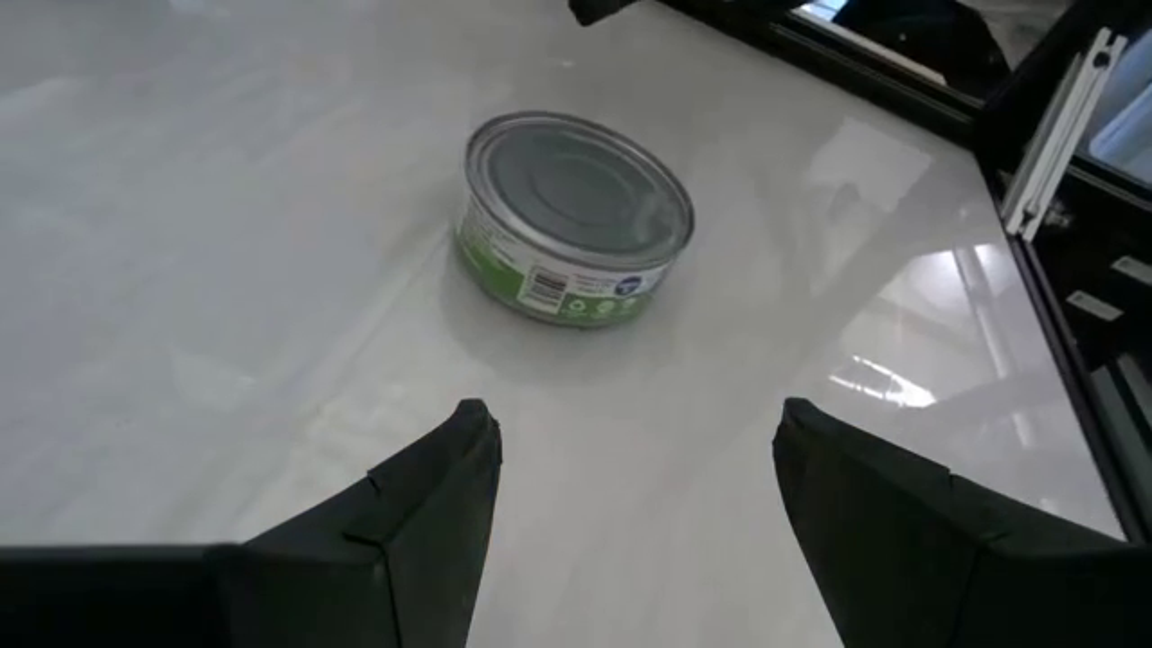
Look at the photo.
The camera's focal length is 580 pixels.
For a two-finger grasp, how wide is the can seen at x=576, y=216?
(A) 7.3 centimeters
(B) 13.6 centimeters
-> A
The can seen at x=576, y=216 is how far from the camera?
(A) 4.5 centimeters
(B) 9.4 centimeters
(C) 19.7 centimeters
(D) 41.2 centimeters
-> C
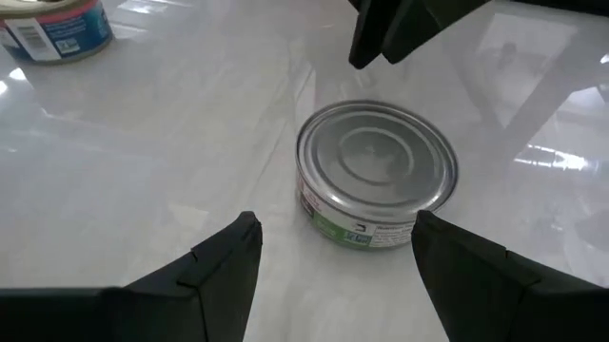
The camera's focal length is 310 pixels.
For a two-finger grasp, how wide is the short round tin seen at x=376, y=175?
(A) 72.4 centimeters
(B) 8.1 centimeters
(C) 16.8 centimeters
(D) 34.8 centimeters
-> B
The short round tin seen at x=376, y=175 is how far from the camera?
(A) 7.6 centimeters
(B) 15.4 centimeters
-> B
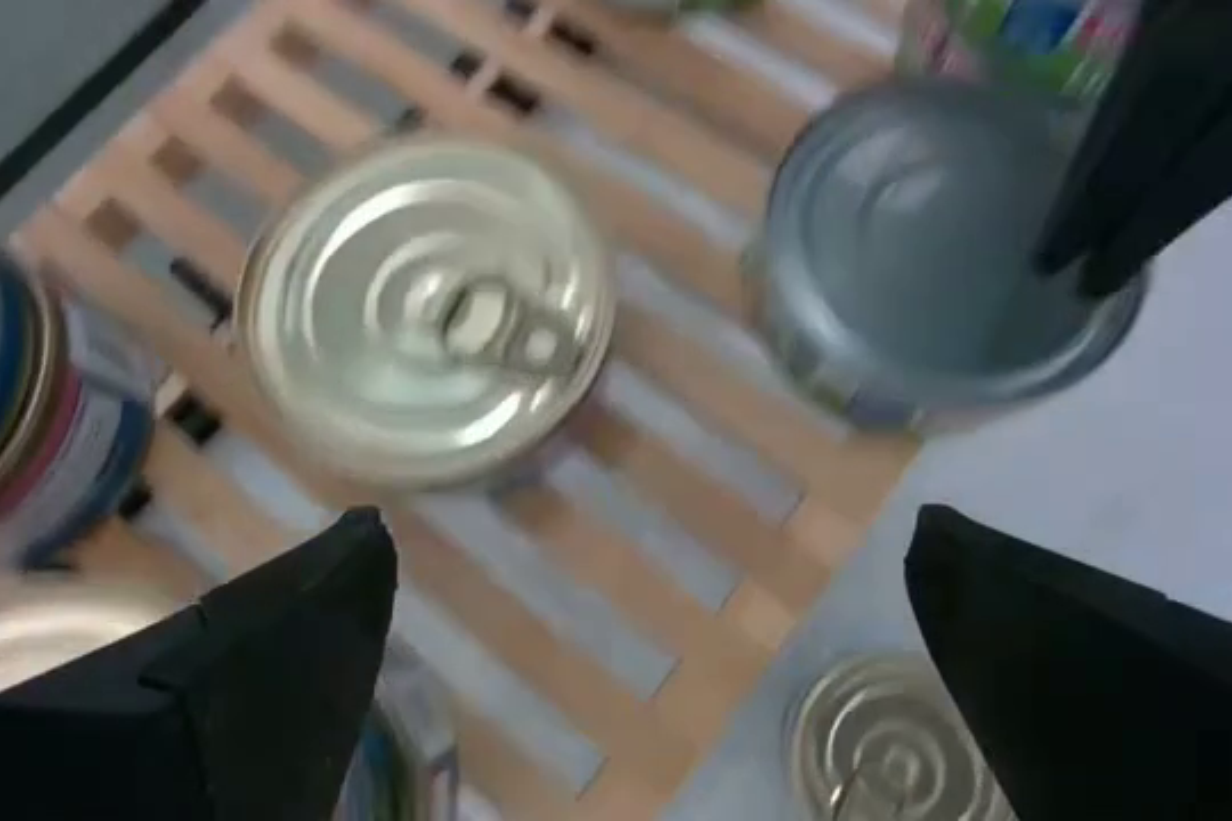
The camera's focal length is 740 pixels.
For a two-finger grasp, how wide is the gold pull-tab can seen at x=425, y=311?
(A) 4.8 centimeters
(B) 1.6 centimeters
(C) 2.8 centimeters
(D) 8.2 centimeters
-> D
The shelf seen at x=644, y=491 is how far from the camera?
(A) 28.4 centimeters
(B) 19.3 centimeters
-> B
